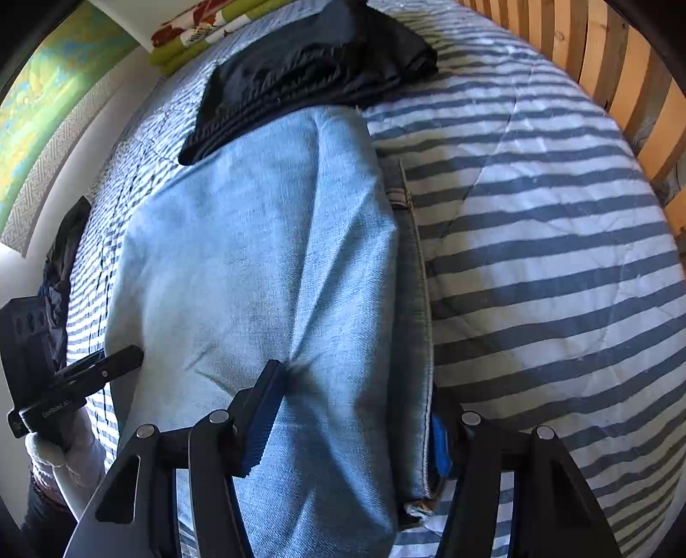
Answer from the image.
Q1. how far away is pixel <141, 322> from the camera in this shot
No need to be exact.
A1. 17 cm

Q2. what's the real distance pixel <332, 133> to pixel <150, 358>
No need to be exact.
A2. 19 cm

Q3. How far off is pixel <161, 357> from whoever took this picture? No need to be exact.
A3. 15 cm

